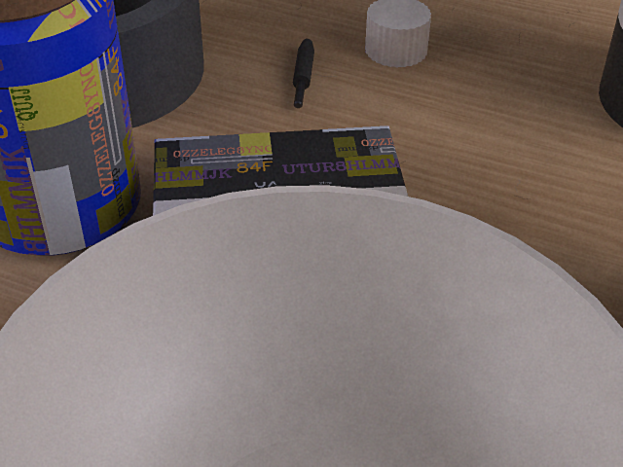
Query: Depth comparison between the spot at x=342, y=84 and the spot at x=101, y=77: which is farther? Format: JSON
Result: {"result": "spot at x=342, y=84"}
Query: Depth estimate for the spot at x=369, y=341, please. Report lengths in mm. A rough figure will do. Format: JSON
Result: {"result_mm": 309}
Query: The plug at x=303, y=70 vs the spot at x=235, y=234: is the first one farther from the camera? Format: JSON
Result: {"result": true}
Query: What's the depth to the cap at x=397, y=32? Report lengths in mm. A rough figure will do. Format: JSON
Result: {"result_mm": 446}
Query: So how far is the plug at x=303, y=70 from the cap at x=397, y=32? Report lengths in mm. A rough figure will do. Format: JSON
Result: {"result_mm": 48}
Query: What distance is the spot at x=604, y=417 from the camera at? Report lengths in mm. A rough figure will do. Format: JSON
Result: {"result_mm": 259}
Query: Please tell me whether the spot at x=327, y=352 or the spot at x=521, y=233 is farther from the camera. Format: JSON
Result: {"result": "spot at x=521, y=233"}
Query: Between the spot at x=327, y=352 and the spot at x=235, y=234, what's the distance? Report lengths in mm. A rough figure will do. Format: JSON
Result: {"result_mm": 49}
